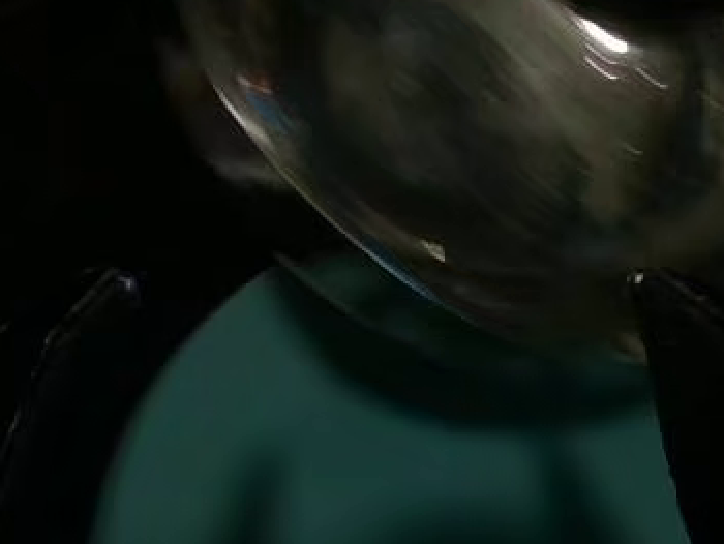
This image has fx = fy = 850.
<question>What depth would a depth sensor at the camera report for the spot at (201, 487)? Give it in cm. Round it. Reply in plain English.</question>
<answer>Approximately 23cm.</answer>
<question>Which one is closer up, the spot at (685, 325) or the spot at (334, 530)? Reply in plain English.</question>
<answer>That would be the spot at (685, 325).</answer>
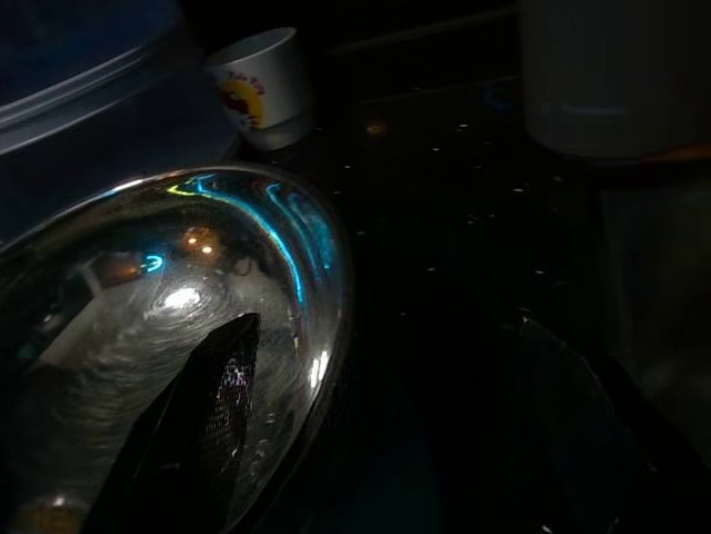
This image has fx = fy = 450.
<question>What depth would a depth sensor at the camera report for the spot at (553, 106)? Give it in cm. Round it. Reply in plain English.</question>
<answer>Approximately 27cm.</answer>
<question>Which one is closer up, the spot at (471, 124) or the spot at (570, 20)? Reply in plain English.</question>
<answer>That would be the spot at (570, 20).</answer>
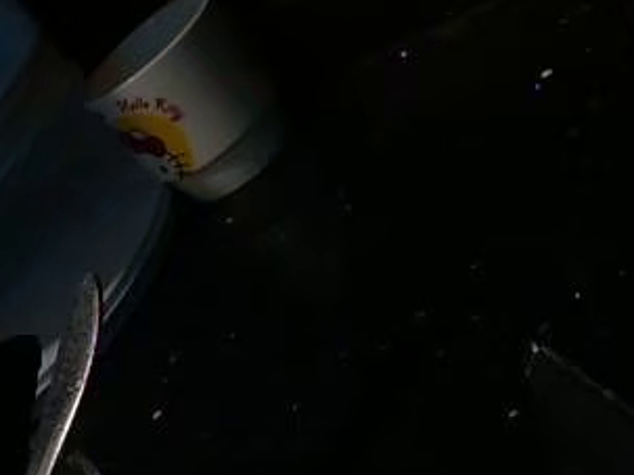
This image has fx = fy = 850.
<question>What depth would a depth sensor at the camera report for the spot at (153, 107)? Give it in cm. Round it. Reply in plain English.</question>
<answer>Approximately 40cm.</answer>
